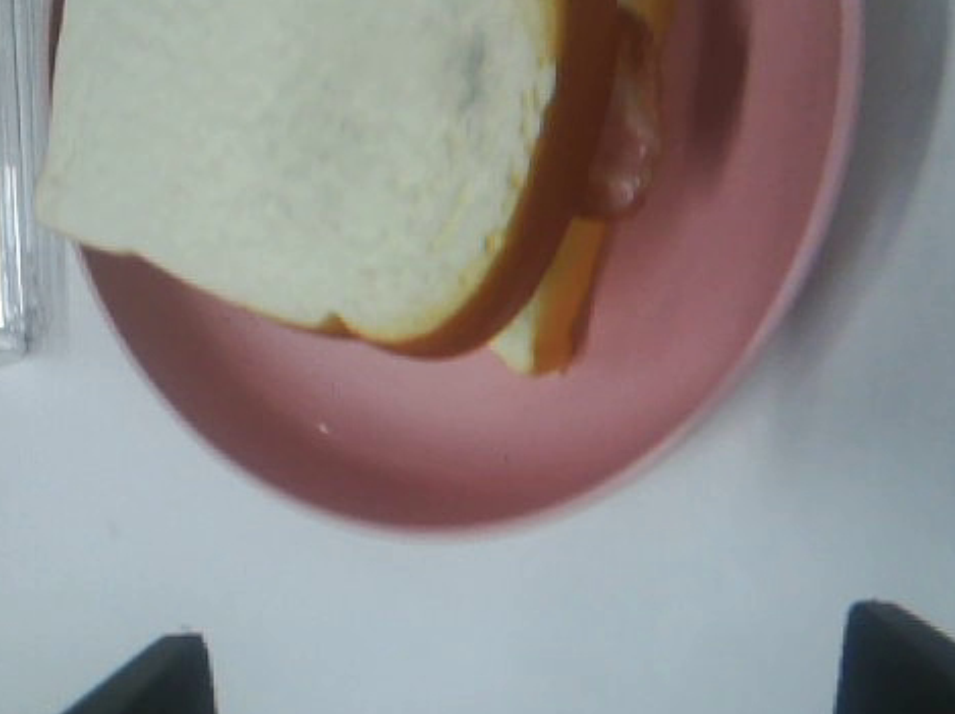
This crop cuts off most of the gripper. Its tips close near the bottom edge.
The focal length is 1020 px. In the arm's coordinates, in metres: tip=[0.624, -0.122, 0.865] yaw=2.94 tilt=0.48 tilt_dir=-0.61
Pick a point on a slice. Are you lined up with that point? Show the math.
Slice: pixel (347, 153)
Where the gripper would land: (735, 477)
Error right in the image ≈ -0.064 m
Error up in the image ≈ 0.068 m
Image right, in the arm's axes = (cos(yaw), sin(yaw)) = (cos(2.94), sin(2.94)) = (-0.980, 0.200)
Image up, in the arm's axes = (-sin(yaw), cos(yaw)) = (-0.200, -0.980)
Move = error right × image right + error up × image up = -0.064 × (-0.980, 0.200) + 0.068 × (-0.200, -0.980) = (0.049, -0.079) m
New position = tip + move = (0.624, -0.122) + (0.049, -0.079) = (0.673, -0.201) m
Distance to move = √(0.049² + (-0.079)²) = 0.093 m
Lined up (within 0.02 m)? 0.093 ≥ 0.02, so no
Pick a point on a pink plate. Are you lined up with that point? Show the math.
Pink plate: pixel (377, 438)
Where the gripper would land: (735, 477)
Error right in the image ≈ -0.092 m
Error up in the image ≈ 0.002 m
Image right, in the arm's axes = (cos(yaw), sin(yaw)) = (cos(2.94), sin(2.94)) = (-0.980, 0.200)
Image up, in the arm's axes = (-sin(yaw), cos(yaw)) = (-0.200, -0.980)
Move = error right × image right + error up × image up = -0.092 × (-0.980, 0.200) + 0.002 × (-0.200, -0.980) = (0.090, -0.020) m
New position = tip + move = (0.624, -0.122) + (0.090, -0.020) = (0.714, -0.142) m
Distance to move = √(0.090² + (-0.020)²) = 0.092 m
Lined up (within 0.02 m)? 0.092 ≥ 0.02, so no
